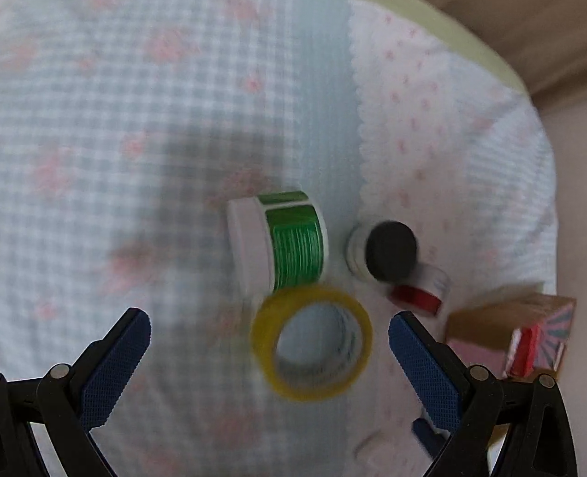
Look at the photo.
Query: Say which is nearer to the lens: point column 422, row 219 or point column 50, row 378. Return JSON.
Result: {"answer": "point column 50, row 378"}
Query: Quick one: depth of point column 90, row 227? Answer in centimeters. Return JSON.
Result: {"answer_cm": 16.6}
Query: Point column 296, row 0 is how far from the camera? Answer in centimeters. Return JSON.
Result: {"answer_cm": 23.2}
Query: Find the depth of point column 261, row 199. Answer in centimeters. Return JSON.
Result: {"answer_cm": 17.0}
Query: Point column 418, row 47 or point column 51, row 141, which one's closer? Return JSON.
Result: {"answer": "point column 51, row 141"}
